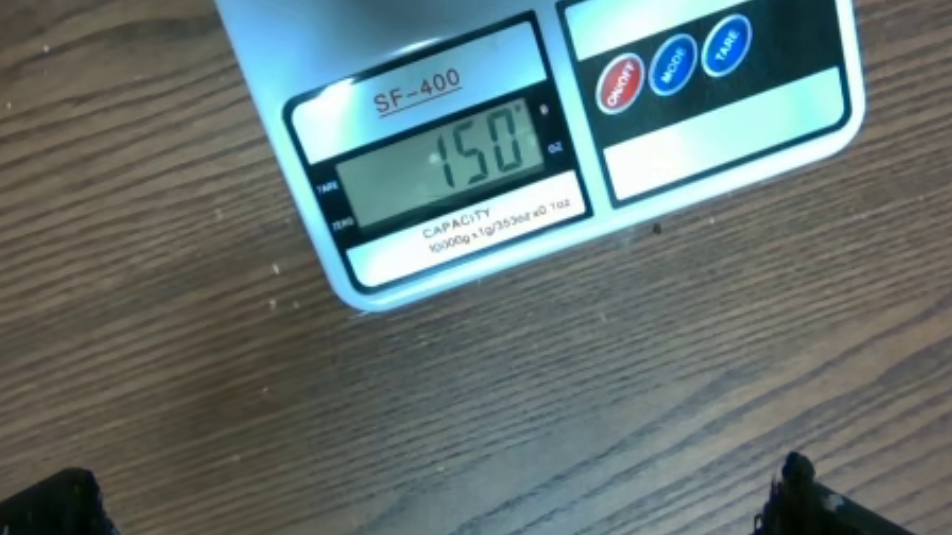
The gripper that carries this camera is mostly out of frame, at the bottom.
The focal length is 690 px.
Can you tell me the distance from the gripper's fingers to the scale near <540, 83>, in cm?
11.7

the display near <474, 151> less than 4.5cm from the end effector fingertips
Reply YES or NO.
NO.

